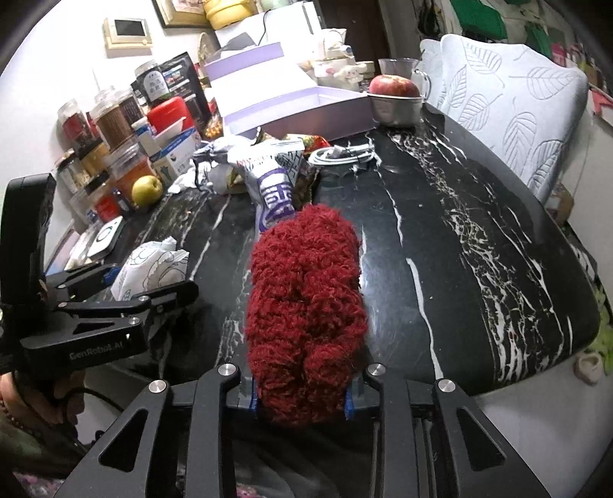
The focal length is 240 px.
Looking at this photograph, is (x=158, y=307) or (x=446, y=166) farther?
(x=446, y=166)

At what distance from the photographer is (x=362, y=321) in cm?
8.2

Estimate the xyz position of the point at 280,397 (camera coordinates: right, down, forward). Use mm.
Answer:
(-7, 48, 73)

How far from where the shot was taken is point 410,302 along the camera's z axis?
0.133m

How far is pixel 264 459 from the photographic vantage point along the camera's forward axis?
0.311ft

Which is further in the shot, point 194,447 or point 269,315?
point 269,315

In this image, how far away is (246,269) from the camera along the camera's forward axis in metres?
0.187

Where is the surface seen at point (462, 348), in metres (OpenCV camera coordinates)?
(0.091, 0.049, 0.104)

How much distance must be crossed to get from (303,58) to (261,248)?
2.108 feet

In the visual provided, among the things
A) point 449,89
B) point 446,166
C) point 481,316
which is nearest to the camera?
point 481,316

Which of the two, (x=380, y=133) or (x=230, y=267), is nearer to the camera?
(x=230, y=267)

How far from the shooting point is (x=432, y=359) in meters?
0.107

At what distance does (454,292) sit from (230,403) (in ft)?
0.457

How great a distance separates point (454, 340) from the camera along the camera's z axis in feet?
0.359

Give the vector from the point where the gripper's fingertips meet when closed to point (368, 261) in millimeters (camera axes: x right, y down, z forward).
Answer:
(46, -37, 32)

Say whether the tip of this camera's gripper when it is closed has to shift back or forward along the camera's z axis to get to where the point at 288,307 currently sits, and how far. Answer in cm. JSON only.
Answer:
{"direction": "back", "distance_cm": 4.5}

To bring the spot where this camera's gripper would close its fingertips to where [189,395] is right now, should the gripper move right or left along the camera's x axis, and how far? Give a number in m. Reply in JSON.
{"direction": "left", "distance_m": 0.040}

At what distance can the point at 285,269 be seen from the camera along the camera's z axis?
89 millimetres

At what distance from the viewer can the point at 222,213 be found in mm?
251

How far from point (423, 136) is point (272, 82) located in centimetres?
37.7

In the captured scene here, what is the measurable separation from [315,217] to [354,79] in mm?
493

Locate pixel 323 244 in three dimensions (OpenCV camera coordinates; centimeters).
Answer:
(0.9, -0.7, 9.4)

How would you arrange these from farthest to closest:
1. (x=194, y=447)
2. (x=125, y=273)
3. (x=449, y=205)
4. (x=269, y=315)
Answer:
1. (x=449, y=205)
2. (x=125, y=273)
3. (x=269, y=315)
4. (x=194, y=447)

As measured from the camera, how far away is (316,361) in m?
0.073

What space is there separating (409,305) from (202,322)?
145 mm

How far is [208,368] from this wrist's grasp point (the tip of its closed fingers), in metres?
0.072

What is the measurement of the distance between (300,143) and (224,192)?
128 millimetres
